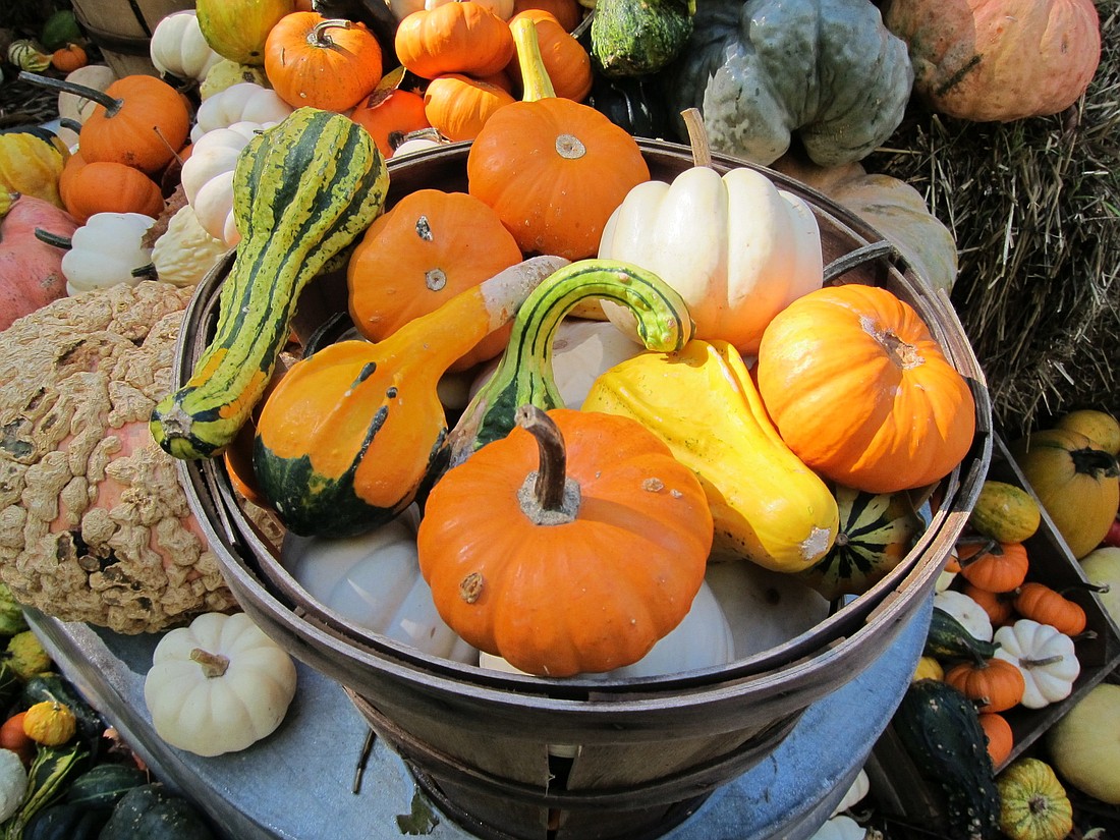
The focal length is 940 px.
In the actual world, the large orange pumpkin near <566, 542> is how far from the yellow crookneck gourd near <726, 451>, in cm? 10.9
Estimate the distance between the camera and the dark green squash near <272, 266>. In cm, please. 47.8
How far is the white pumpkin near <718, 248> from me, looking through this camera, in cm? 46.9
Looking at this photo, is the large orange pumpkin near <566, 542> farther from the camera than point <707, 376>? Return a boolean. false
